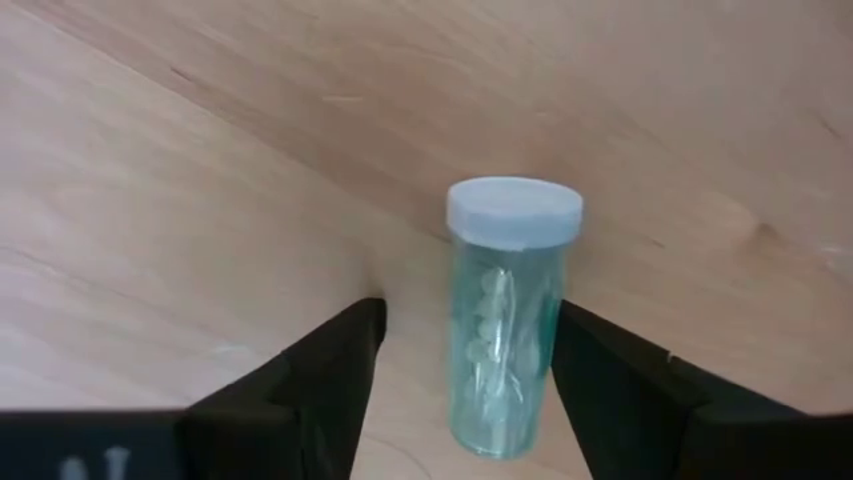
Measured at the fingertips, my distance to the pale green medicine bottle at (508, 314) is 14 millimeters.
